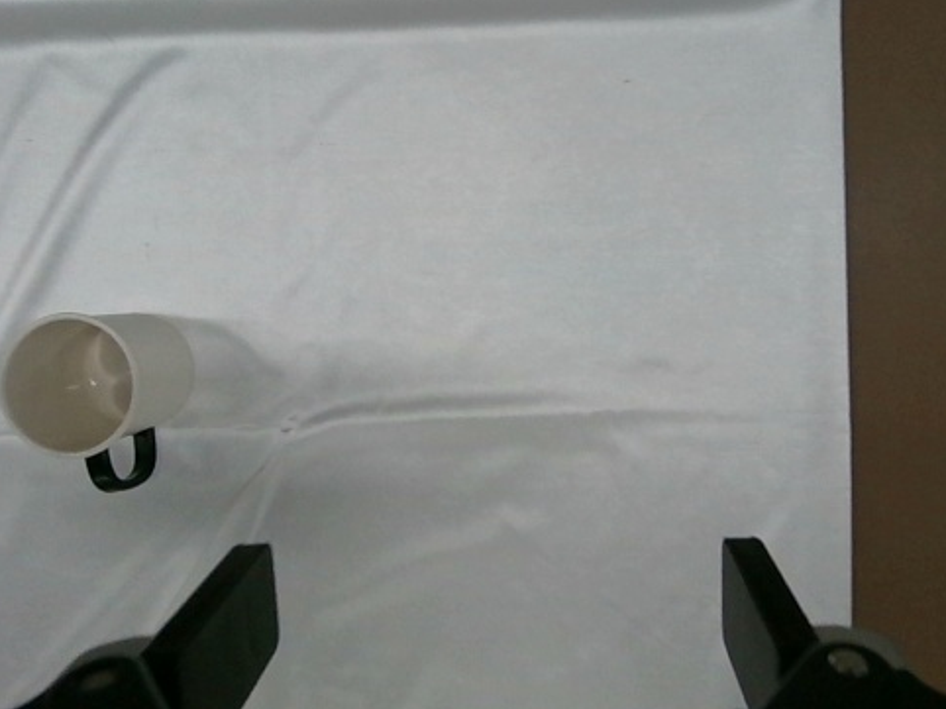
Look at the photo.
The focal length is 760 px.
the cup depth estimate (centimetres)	55.5
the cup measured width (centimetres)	10.6
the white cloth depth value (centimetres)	57.0
